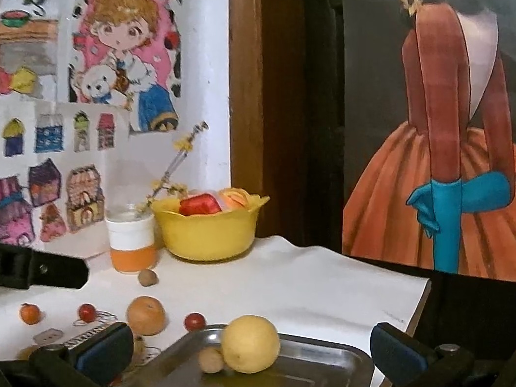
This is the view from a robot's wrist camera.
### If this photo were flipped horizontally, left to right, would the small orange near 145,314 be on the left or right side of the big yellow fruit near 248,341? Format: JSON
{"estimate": "right"}

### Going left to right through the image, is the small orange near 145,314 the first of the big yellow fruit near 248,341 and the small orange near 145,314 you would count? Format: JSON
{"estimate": "yes"}

